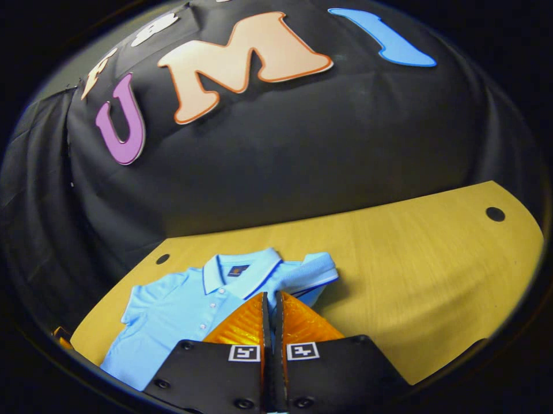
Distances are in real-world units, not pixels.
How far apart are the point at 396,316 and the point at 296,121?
39.8 centimetres

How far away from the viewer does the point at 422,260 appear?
0.652ft

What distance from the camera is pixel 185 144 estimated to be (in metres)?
0.38

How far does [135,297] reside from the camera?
29.8 cm

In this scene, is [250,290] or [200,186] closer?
[250,290]

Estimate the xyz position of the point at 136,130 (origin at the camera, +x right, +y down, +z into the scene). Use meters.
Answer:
(-0.374, -0.241, 0.345)

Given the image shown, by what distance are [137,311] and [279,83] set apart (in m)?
0.63

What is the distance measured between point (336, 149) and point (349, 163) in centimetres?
4.2

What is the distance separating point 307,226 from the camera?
0.41 meters

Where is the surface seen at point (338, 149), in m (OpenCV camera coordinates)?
(0.125, -0.132, 0.341)

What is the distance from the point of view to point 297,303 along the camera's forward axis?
0.11 metres

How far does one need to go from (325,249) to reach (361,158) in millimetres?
219

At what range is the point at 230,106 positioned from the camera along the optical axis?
325mm

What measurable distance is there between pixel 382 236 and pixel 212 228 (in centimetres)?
43.0

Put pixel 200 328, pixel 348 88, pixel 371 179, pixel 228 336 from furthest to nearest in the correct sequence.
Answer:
1. pixel 371 179
2. pixel 348 88
3. pixel 200 328
4. pixel 228 336

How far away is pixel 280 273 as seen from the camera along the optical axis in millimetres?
299

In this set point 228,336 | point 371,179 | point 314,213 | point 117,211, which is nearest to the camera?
point 228,336

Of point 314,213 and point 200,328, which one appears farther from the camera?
point 314,213

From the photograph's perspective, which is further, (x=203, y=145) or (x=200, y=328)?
(x=203, y=145)

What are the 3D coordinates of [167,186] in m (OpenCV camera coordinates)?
(-0.297, -0.066, 0.436)

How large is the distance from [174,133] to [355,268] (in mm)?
492

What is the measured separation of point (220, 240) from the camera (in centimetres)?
47.1

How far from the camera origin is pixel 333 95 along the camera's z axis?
287mm
